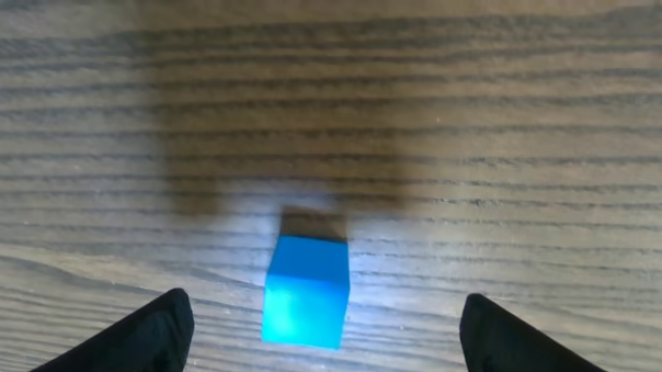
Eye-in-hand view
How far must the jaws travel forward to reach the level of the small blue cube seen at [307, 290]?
~1 cm
